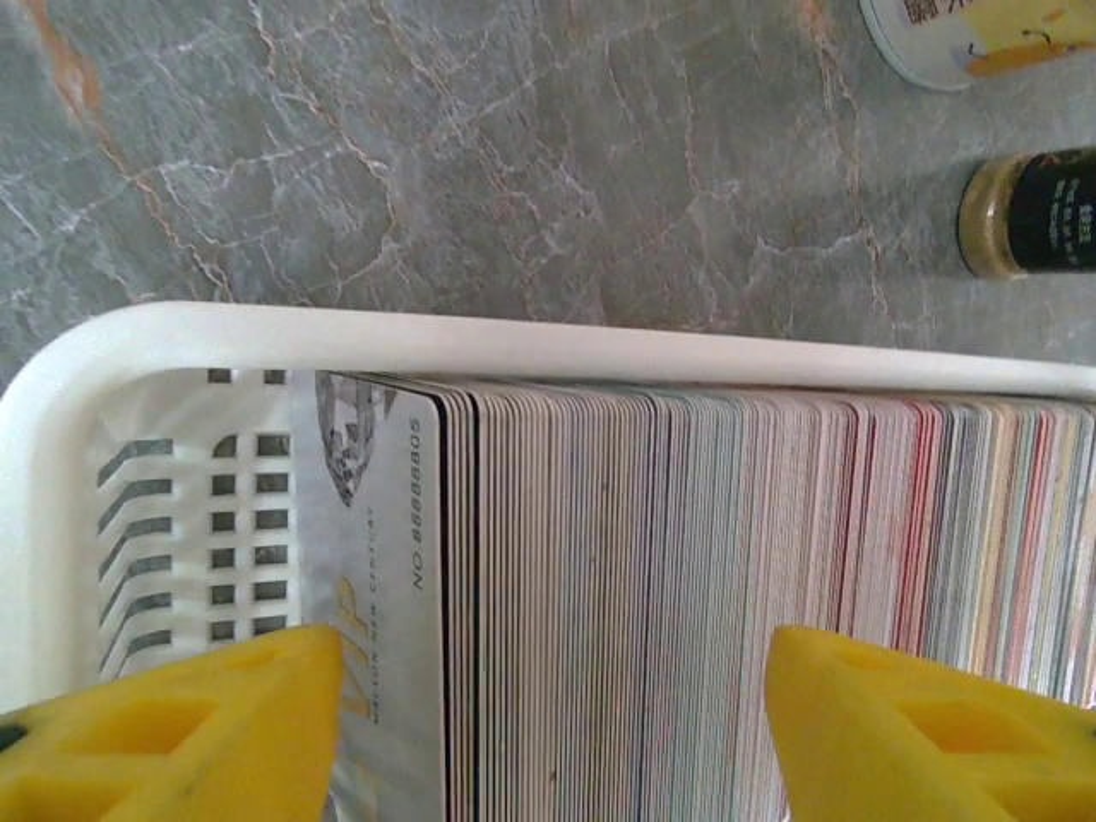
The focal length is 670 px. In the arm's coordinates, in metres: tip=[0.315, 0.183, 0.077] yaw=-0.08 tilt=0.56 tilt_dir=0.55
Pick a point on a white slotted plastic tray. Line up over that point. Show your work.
White slotted plastic tray: at (149, 543)
Where the gripper would land: (538, 638)
Offset right in the image ≈ -0.053 m
Offset up in the image ≈ 0.006 m
Image right, in the arm's axes = (cos(yaw), sin(yaw)) = (cos(-0.08), sin(-0.08)) = (0.997, -0.080)
Image up, in the arm's axes = (-sin(yaw), cos(yaw)) = (0.080, 0.997)
Move = offset right × image right + offset up × image up = -0.053 × (0.997, -0.080) + 0.006 × (0.080, 0.997) = (-0.052, 0.010) m
New position = tip + move = (0.315, 0.183) + (-0.052, 0.010) = (0.263, 0.193) m
Length of the move = √((-0.052)² + 0.010²) = 0.053 m
Lined up before the move (within 0.02 m)? 0.053 ≥ 0.02, so no
